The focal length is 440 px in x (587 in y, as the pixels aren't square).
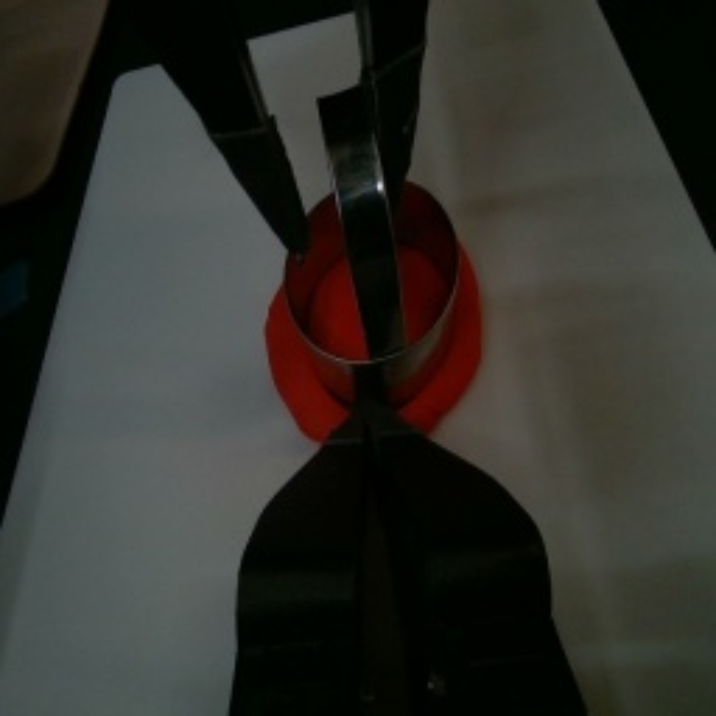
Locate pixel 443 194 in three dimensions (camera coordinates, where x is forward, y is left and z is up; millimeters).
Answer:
(174, -33, 51)

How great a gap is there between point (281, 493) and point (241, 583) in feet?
0.074

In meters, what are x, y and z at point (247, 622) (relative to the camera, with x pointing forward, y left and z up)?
(0.070, 0.018, -0.031)

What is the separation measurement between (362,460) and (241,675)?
0.159 ft

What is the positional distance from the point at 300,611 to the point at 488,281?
11.6 centimetres

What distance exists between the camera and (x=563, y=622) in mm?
119

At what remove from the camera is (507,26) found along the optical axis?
20.1 centimetres

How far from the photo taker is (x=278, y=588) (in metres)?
0.070

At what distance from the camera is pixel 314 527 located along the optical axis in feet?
0.262

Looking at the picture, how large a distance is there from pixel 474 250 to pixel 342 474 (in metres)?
0.093

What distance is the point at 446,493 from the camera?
0.287ft

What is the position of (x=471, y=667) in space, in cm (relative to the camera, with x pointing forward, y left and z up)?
(6.7, -1.7, -3.5)

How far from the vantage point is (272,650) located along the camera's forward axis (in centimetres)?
7.0

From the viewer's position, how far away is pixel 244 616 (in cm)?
7.0

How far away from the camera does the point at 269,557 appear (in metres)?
0.073

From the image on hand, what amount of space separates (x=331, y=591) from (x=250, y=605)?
0.013 metres

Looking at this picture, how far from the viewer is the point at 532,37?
0.196 metres
